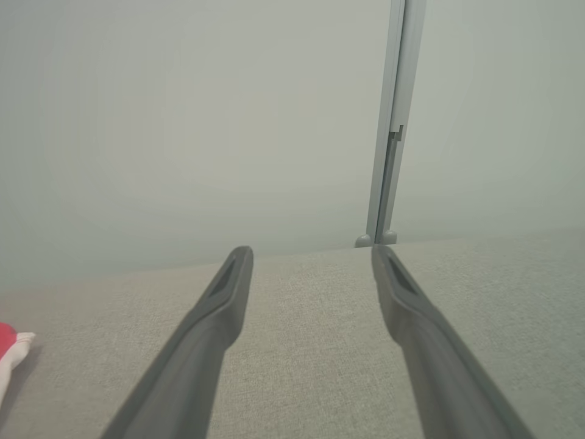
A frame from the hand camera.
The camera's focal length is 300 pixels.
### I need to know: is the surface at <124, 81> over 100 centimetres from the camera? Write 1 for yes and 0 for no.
0

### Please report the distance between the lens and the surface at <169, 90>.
approximately 54.2 centimetres

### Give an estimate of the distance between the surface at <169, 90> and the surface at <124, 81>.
approximately 7.0 centimetres

